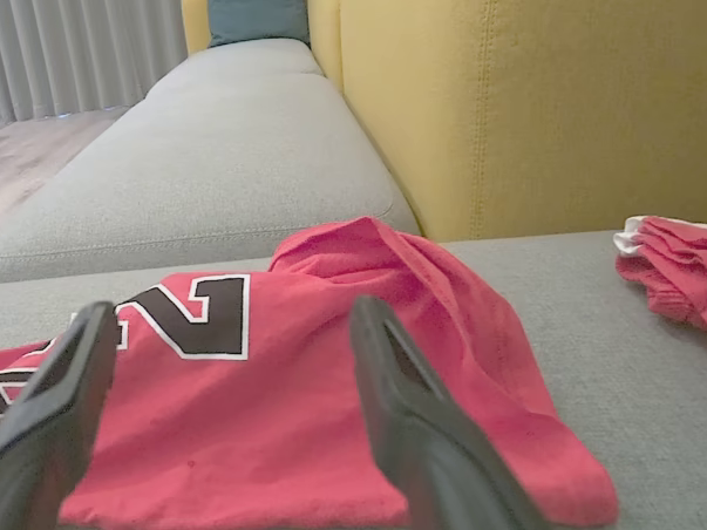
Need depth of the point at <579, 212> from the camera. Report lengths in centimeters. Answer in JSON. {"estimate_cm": 63.1}
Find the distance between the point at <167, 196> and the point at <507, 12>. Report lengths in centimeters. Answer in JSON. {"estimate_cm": 42.2}
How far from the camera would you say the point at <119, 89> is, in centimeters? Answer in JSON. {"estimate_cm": 362.3}
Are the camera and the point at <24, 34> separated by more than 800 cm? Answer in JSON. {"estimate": false}
